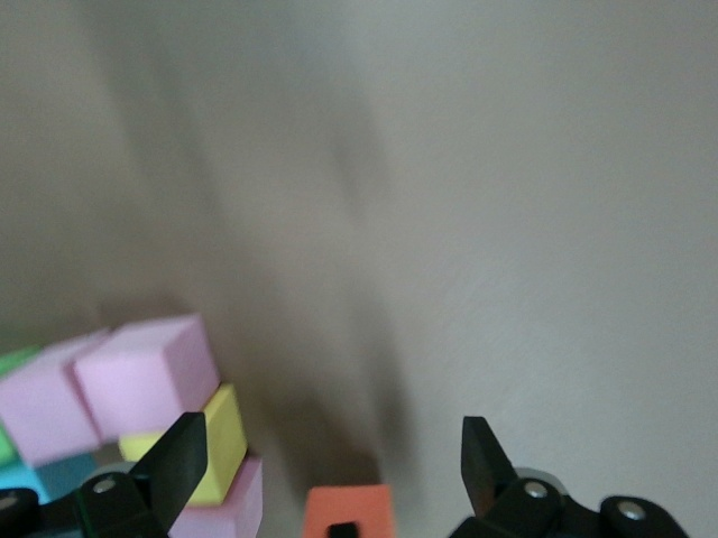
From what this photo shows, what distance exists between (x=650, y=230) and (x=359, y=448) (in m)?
0.270

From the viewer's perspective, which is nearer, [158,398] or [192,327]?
[158,398]

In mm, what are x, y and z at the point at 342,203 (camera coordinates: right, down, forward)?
(-14, -49, 302)

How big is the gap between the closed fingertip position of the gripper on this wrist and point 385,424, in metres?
0.191

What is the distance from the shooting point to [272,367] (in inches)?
13.25

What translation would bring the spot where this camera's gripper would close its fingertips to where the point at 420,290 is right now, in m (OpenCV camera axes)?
(0.052, -0.050, 0.151)

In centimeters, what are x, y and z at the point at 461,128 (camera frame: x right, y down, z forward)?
(6.5, -9.6, 28.5)

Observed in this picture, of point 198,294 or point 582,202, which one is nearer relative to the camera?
point 582,202

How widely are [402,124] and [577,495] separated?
0.326 metres

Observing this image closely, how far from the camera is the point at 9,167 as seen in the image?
1.004ft

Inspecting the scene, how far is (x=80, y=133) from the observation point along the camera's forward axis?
0.977ft

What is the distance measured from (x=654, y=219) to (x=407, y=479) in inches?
10.64

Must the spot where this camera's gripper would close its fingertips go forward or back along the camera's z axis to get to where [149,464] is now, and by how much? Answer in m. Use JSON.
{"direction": "back", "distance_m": 0.048}

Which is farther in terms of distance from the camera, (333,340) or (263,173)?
(333,340)

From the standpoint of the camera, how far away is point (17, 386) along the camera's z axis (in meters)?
0.285

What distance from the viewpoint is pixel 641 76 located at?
0.893 feet

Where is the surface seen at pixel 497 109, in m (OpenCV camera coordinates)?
(0.088, -0.107, 0.281)

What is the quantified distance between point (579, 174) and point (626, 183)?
32 mm

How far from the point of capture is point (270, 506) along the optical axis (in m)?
0.371

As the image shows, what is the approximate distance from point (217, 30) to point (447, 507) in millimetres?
398

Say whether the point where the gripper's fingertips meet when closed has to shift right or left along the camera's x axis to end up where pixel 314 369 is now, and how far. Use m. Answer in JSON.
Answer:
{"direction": "left", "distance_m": 0.027}

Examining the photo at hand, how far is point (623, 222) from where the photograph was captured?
11.64 inches

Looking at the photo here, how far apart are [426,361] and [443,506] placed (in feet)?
0.441

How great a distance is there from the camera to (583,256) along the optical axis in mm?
303

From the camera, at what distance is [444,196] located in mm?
297
